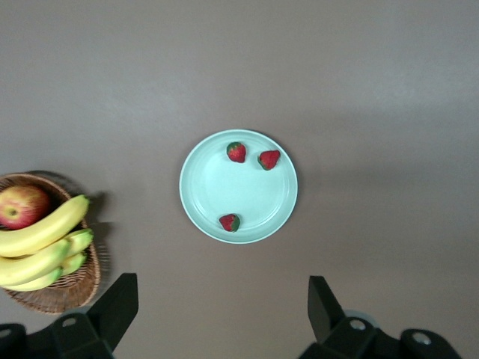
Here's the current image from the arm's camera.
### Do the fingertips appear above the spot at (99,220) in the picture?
Nope.

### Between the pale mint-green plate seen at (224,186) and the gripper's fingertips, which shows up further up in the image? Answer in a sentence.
The pale mint-green plate seen at (224,186) is further up in the image.

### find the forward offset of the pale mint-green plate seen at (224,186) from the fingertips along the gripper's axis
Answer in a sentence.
The gripper's remaining advance to be level with the pale mint-green plate seen at (224,186) is 34.9 centimeters.

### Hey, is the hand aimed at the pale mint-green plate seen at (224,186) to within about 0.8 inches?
Nope

